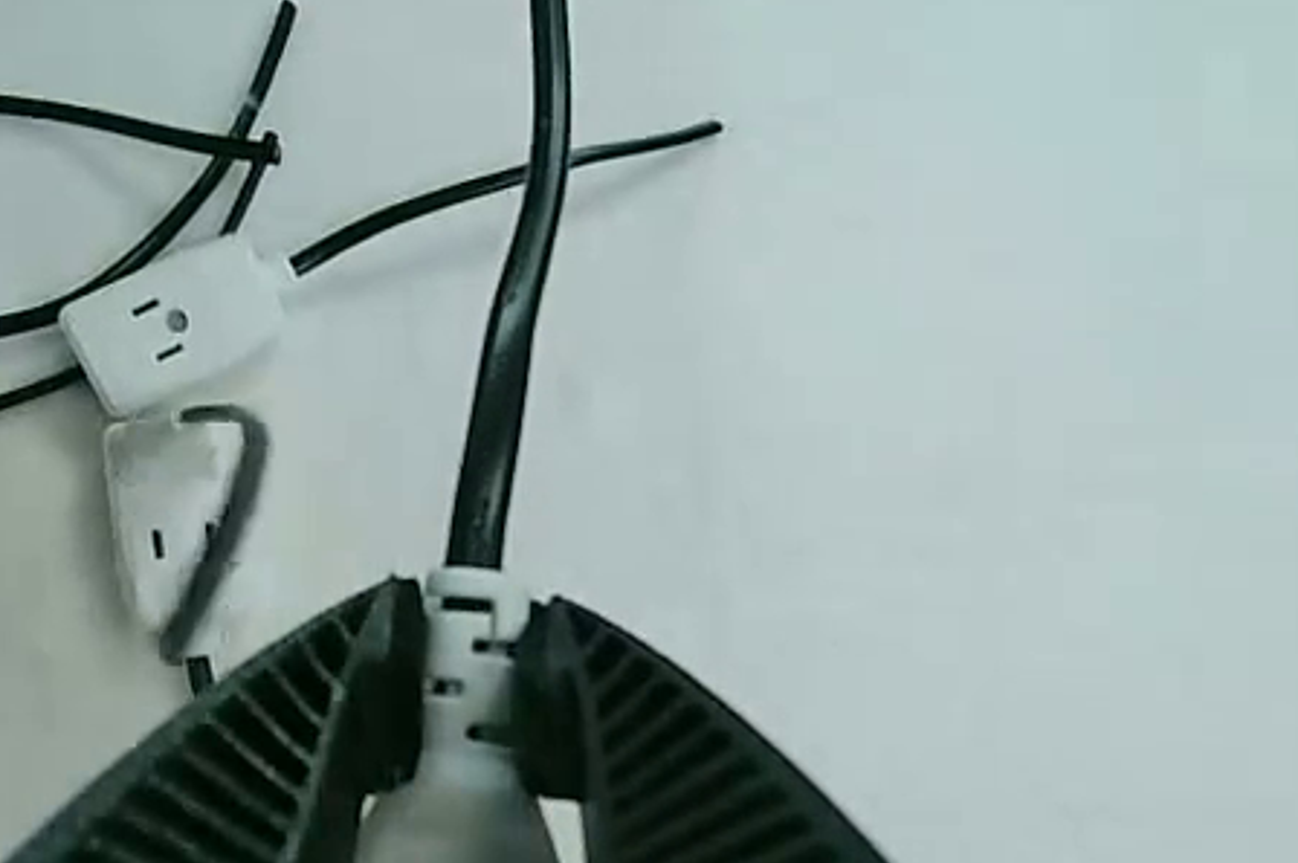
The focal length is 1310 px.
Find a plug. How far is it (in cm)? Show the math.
Pixel: (163, 331)
Endpoints: (85, 368), (286, 272)
Apparent size = √((286 − 85)² + (368 − 272)²) = 223 px
Physical size ≈ 5.7 cm
Distance from the camera = focal length × physical size / apparent size = 1310 × 5.7 / 223 = 33.5 cm
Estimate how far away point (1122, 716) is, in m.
0.332
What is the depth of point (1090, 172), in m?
0.379
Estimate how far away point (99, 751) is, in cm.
31.5
